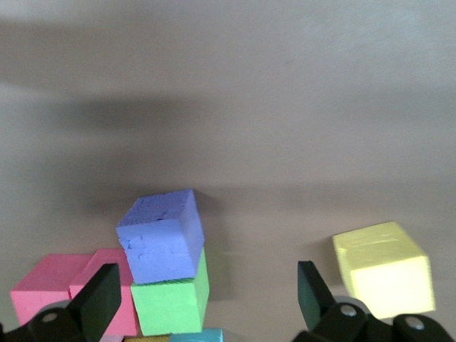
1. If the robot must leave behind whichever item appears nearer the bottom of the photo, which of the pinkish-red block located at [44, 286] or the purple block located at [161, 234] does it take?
the purple block
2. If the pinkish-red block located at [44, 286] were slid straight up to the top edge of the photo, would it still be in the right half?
no
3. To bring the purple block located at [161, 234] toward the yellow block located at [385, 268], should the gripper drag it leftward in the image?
no
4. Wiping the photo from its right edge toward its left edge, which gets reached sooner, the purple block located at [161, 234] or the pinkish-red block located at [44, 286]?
the purple block
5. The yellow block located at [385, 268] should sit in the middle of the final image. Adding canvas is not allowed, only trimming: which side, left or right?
left
